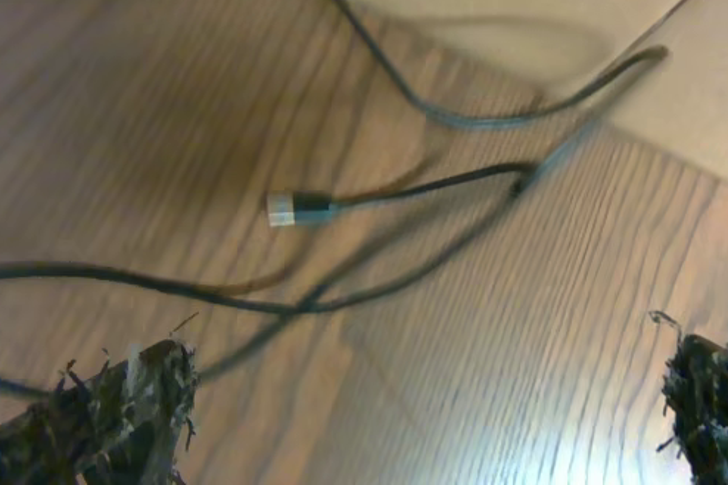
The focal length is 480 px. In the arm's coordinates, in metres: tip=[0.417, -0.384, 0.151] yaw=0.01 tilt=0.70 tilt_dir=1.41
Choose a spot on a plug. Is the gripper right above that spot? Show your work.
Plug: at (302, 207)
Going straight down, the gripper lands at: (379, 364)
Error right in the image ≈ -0.043 m
Error up in the image ≈ 0.081 m
Image right, in the arm's axes = (cos(yaw), sin(yaw)) = (cos(0.01), sin(0.01)) = (1.000, 0.010)
Image up, in the arm's axes = (-sin(yaw), cos(yaw)) = (-0.010, 1.000)
Move = error right × image right + error up × image up = -0.043 × (1.000, 0.010) + 0.081 × (-0.010, 1.000) = (-0.044, 0.081) m
Target = tip + move = (0.417, -0.384) + (-0.044, 0.081) = (0.373, -0.303) m
Length of the move = √((-0.044)² + 0.081²) = 0.092 m
Lined up (within 0.02 m)? 0.092 ≥ 0.02, so no
